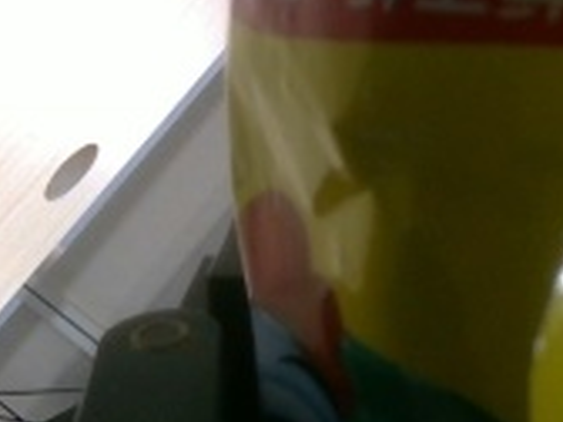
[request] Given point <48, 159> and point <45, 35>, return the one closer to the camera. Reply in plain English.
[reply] Point <45, 35> is closer.
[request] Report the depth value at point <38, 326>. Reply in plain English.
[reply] Point <38, 326> sits about 172.9 centimeters away.
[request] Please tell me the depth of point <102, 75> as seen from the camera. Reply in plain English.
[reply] Looks like 45.7 centimeters.
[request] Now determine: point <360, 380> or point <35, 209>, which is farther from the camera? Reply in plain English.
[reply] Point <35, 209> is the more distant one.
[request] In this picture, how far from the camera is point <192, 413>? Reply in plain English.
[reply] I'd estimate 6.7 centimeters.
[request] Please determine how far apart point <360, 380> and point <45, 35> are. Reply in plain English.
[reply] Approximately 34.4 centimeters.
